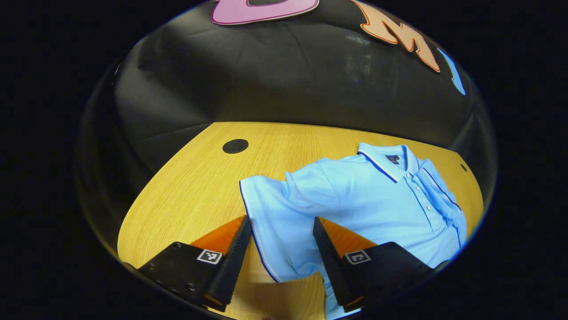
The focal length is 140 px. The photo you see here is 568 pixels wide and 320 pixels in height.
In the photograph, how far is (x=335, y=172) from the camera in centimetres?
22.3

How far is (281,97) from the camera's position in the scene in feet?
1.03

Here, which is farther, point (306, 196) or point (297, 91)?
point (297, 91)

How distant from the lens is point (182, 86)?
10.28 inches

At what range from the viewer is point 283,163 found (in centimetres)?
23.7

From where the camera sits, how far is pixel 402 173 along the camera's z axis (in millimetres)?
210

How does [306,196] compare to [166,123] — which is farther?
[166,123]

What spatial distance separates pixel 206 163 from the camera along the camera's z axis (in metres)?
0.22

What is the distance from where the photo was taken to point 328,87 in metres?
0.28

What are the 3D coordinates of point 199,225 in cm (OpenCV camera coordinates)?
(-9.9, 8.3, 13.0)

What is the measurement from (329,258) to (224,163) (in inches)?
8.30

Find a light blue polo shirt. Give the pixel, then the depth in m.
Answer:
(368,200), 0.175 m

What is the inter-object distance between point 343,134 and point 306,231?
29.1 cm

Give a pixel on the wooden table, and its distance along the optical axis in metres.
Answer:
(195, 186), 0.176 metres

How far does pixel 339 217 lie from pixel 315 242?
50mm

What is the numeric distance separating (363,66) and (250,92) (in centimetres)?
29.5

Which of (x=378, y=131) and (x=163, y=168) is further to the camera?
(x=378, y=131)

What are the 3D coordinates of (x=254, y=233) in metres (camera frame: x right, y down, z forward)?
(-0.032, 0.085, 0.134)

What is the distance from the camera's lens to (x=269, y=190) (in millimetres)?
180
